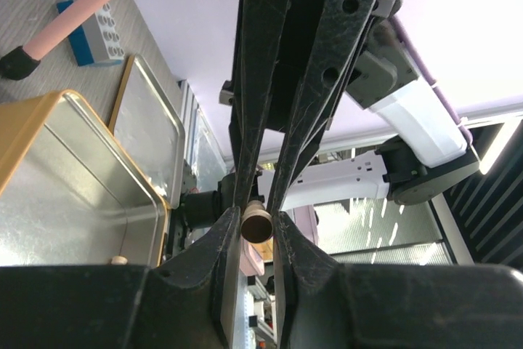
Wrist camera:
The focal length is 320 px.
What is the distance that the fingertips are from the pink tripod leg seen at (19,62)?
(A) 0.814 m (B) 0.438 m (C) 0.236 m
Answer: (C) 0.236 m
